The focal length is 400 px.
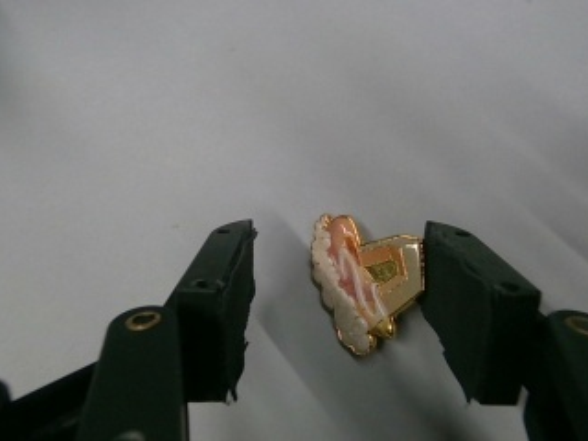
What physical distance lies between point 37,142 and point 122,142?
0.035 metres

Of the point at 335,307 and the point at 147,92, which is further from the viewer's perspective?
the point at 147,92

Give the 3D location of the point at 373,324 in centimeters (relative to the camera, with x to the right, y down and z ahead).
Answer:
(2.0, 2.6, 10.1)

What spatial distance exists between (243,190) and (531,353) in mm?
89

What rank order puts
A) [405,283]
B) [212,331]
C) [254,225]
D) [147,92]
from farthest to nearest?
[147,92], [254,225], [405,283], [212,331]

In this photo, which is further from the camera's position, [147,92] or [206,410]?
[147,92]

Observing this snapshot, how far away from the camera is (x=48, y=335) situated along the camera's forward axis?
0.400 ft

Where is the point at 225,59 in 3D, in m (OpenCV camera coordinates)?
(-0.025, -0.060, 0.148)

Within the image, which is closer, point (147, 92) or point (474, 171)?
point (474, 171)

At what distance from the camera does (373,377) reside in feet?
0.338

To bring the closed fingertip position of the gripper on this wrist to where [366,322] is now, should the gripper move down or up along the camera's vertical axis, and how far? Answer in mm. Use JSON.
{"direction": "down", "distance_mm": 20}

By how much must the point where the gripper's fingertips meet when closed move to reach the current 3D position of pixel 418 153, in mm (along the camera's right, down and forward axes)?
(28, -27, 10)

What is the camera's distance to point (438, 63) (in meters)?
0.132

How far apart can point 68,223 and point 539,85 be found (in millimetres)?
158

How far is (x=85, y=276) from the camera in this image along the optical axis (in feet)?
0.416

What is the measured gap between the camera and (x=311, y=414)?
0.102m

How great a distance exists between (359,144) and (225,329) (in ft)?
0.262

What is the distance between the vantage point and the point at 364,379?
10.3 centimetres

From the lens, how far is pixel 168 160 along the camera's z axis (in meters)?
0.137

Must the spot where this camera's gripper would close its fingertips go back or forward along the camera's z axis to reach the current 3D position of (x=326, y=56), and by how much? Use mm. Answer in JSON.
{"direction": "forward", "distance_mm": 28}

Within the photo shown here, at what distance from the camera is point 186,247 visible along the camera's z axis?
0.408 ft

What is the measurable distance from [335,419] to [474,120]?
0.314 ft

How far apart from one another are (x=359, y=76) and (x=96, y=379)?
0.390 feet

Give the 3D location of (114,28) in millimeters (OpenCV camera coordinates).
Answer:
(-73, -79, 163)

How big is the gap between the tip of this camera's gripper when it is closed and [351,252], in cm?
0.8

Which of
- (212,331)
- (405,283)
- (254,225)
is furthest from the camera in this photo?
(254,225)

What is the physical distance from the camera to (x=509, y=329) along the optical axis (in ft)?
0.211
